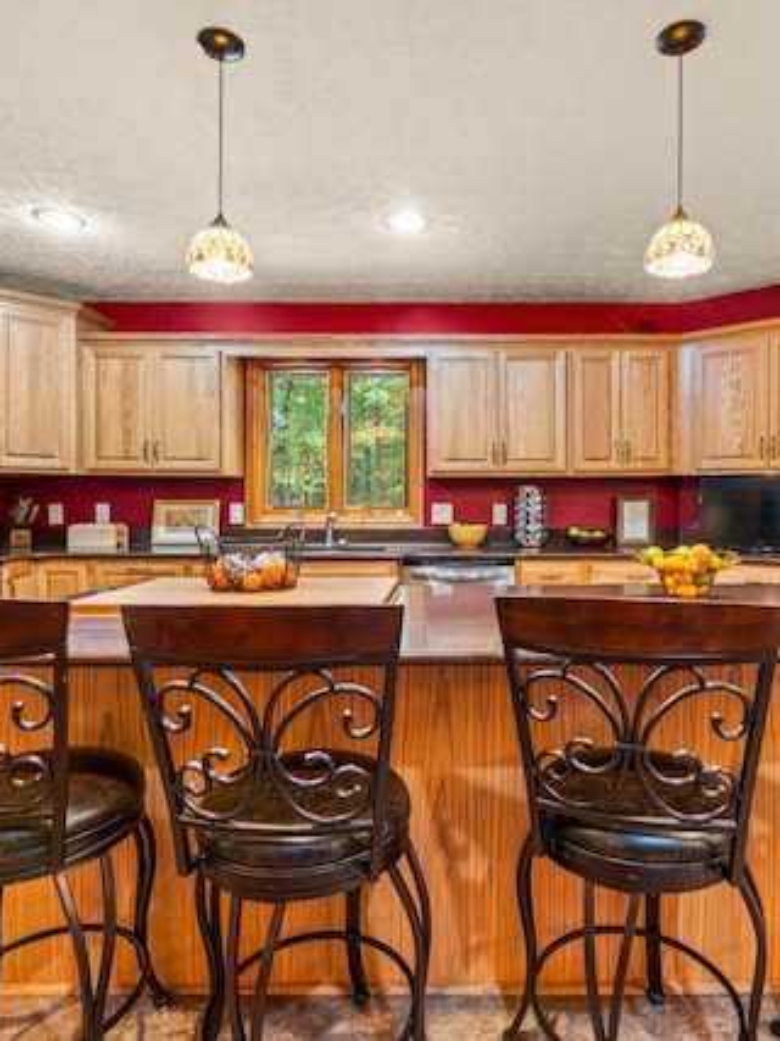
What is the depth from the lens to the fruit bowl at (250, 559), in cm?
208.0
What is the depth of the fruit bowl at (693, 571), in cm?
191.8
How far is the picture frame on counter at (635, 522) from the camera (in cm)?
453.5
